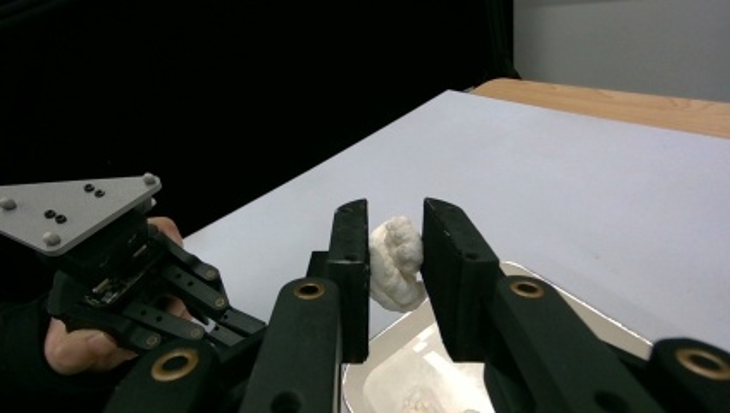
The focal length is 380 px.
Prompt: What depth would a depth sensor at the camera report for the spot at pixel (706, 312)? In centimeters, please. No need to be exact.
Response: 21 cm.

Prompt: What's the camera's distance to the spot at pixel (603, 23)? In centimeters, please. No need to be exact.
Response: 99 cm.

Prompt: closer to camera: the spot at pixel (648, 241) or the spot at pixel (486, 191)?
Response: The spot at pixel (648, 241).

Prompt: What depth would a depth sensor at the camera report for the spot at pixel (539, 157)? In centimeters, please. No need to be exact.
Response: 38 cm.

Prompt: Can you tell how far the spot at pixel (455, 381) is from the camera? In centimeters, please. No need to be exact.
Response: 23 cm.

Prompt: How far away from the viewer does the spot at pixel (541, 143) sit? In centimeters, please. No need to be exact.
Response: 40 cm.

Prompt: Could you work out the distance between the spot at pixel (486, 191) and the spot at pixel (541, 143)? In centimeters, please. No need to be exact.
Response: 9 cm.

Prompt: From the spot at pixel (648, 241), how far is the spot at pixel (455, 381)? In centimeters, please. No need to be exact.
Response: 17 cm.

